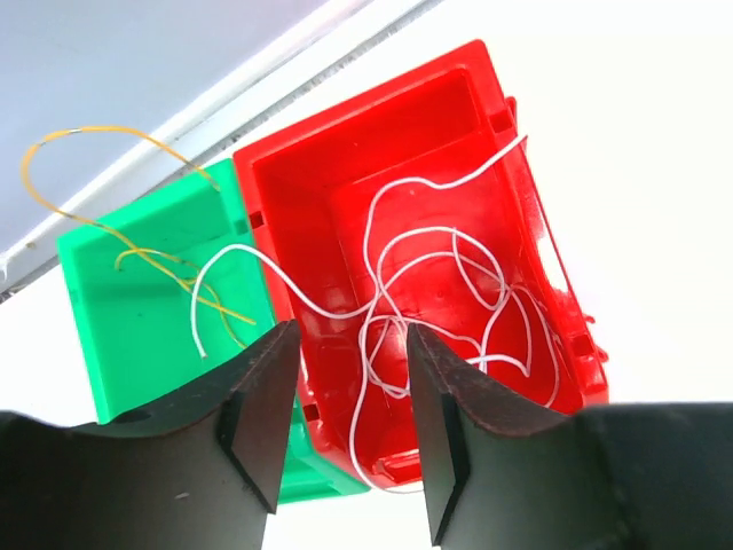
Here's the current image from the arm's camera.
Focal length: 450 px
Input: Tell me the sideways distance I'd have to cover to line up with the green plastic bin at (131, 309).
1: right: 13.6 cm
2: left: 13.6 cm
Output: 2: left: 13.6 cm
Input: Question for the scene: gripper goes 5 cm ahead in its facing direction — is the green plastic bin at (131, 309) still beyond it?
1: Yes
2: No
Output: 1: Yes
